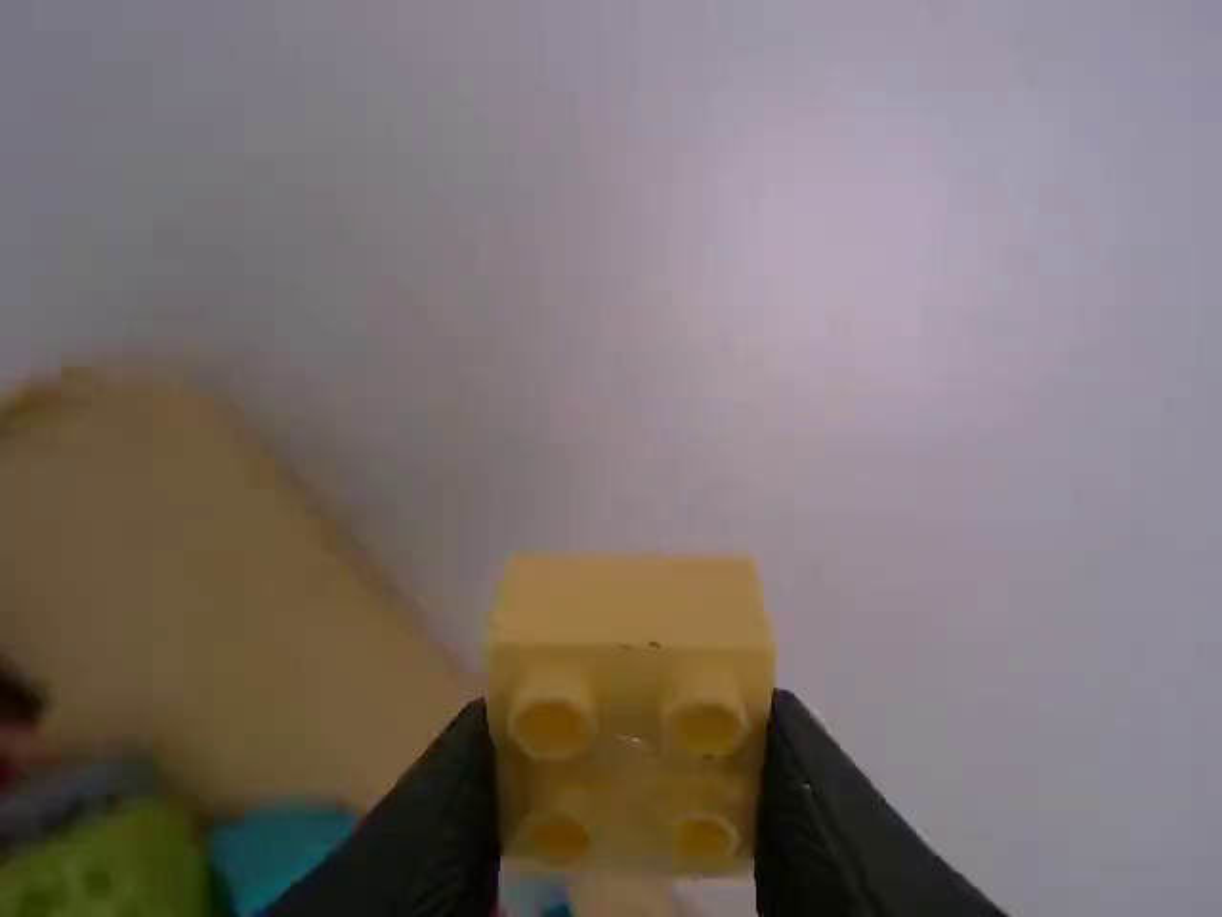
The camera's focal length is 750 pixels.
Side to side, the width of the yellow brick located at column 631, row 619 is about 3.1 centimeters.
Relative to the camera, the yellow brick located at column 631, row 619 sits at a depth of 8.5 centimeters.
